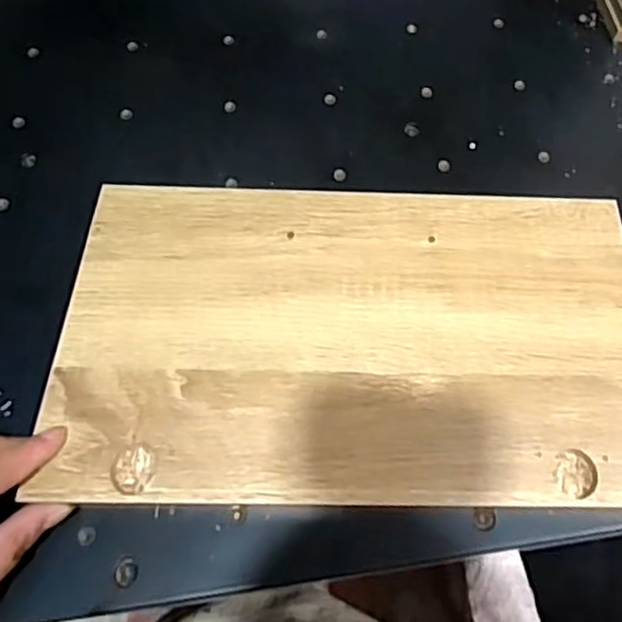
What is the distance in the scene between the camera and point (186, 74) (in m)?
0.537

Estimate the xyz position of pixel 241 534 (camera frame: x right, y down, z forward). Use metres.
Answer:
(-0.036, 0.118, 0.410)

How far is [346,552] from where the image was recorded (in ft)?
1.365

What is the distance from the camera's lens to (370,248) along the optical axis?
43.6 cm

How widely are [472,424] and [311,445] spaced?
0.308ft

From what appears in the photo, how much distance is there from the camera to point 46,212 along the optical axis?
49.2 cm

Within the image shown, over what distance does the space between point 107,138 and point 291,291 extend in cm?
21.0

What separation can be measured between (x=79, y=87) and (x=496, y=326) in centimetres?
38.9

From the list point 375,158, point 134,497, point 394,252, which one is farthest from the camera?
point 375,158

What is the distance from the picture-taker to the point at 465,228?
0.440m

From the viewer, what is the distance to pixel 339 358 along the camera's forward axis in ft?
1.362

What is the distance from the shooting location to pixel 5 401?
0.446 m

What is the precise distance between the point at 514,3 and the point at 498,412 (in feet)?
1.262

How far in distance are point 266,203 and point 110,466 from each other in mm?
182

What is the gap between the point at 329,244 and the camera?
439 millimetres

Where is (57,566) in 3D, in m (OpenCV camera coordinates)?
(-0.136, 0.132, 0.416)

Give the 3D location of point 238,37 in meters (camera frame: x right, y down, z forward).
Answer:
(-0.065, -0.245, 0.549)

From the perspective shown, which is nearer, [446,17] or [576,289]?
[576,289]

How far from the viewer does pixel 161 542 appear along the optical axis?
1.372ft

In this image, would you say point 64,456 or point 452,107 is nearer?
point 64,456

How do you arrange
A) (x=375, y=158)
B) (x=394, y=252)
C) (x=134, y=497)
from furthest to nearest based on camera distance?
(x=375, y=158) > (x=394, y=252) > (x=134, y=497)

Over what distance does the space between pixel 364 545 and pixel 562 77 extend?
1.296 ft

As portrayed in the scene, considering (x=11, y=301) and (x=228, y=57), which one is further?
(x=228, y=57)
